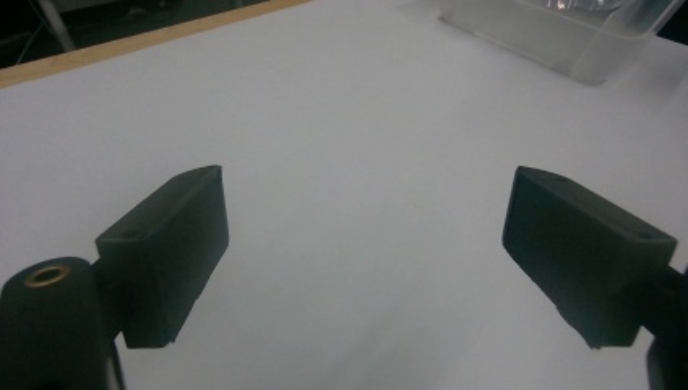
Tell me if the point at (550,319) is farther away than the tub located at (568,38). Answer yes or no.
No

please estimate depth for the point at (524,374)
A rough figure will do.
17 centimetres

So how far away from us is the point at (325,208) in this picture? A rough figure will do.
23 centimetres

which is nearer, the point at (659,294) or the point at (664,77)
The point at (659,294)

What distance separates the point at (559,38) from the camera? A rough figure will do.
36 centimetres

